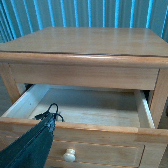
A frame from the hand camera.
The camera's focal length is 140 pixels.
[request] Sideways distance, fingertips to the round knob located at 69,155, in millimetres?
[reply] Roughly 64 mm to the left for the round knob located at 69,155.
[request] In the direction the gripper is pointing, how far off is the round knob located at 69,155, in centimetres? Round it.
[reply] The round knob located at 69,155: 9 cm.
